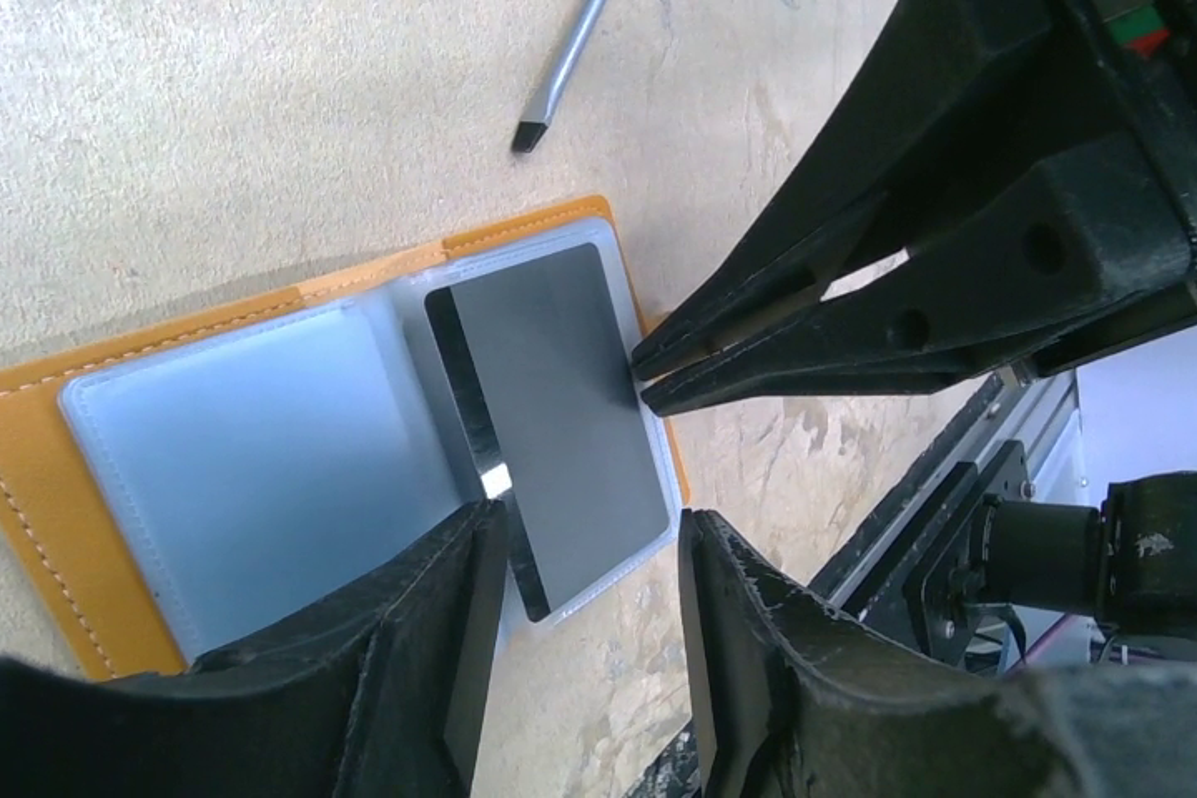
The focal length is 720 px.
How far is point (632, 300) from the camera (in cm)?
22.2
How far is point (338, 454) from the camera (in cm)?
14.6
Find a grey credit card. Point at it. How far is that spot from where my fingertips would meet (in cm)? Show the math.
Where the fingertips would meet: at (590, 522), depth ≈ 14.8 cm
Grey credit card: at (522, 323), depth ≈ 17.4 cm
Forward = object depth − fingertip depth = 17.4 − 14.8 = 2.6 cm
Right of the fingertips ≈ -1.8 cm
Down from the fingertips ≈ -4.4 cm
Straight-line distance = √(forward² + right² + down²) = √(2.6² + (-1.8)² + (-4.4)²) = 5.4 cm
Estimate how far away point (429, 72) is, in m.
0.175
